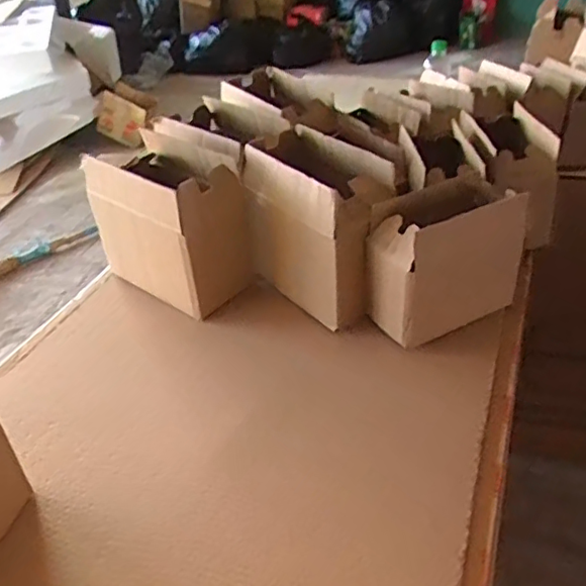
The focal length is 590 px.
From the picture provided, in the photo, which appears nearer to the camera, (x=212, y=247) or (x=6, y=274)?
(x=212, y=247)

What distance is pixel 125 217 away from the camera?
2.977ft

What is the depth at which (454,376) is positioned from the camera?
2.692ft

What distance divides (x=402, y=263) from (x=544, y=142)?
390mm

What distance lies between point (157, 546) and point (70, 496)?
0.125 meters

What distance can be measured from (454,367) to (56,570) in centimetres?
54.5

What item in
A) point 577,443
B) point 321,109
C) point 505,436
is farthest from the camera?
point 577,443

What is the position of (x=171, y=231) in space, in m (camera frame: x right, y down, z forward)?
(-0.173, -0.087, 0.846)

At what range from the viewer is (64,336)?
908 millimetres

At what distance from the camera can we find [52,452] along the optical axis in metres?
0.734

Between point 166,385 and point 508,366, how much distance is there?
1.569 feet

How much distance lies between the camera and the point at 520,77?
1.261m

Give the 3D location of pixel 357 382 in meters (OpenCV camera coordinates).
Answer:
(0.087, 0.121, 0.805)

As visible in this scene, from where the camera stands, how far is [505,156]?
92.8 centimetres

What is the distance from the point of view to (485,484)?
651 millimetres

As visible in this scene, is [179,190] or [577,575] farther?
[577,575]

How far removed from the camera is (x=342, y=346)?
0.836 m

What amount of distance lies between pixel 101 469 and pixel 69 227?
7.179 ft

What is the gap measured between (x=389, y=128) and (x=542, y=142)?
282mm

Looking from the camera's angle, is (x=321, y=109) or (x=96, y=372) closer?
(x=96, y=372)

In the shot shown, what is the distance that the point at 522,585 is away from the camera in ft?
4.024

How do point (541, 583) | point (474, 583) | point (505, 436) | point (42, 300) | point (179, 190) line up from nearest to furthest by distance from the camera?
point (474, 583)
point (505, 436)
point (179, 190)
point (541, 583)
point (42, 300)

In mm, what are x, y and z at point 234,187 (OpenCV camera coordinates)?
(-87, -158, 892)
